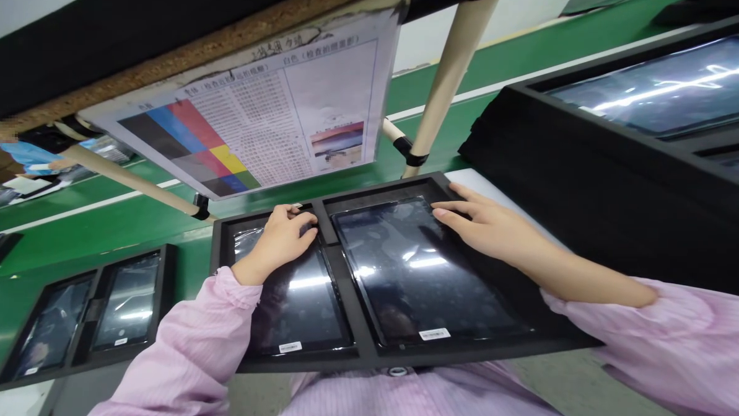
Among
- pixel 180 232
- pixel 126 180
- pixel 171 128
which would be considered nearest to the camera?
pixel 171 128

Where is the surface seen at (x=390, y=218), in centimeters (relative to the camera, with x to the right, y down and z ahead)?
(3.0, 2.3, 35.3)

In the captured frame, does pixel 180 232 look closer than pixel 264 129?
No

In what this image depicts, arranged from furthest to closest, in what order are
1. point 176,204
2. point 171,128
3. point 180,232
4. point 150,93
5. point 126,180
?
point 180,232 → point 176,204 → point 126,180 → point 171,128 → point 150,93

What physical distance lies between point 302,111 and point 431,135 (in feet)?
0.690

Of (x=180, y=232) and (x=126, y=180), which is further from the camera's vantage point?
(x=180, y=232)

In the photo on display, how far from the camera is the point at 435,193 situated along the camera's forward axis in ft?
1.304

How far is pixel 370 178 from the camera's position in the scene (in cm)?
62.7

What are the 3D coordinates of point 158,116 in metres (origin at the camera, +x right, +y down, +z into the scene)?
(-0.206, -0.127, 0.136)

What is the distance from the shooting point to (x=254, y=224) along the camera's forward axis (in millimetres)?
356

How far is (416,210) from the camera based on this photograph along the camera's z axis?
1.197 feet

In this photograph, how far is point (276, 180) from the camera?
0.303m

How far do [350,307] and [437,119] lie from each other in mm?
356

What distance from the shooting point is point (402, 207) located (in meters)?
0.365

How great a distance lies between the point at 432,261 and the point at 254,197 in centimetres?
55.1

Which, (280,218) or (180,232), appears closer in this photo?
(280,218)

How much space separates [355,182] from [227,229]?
0.417 metres

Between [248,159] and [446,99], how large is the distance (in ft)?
0.892

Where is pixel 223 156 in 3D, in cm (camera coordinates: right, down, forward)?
(-19.1, -9.6, 21.4)

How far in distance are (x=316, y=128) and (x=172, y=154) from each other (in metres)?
0.192

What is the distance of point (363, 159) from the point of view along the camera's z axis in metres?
0.339

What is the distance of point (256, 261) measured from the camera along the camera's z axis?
220mm

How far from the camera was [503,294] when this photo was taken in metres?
0.307
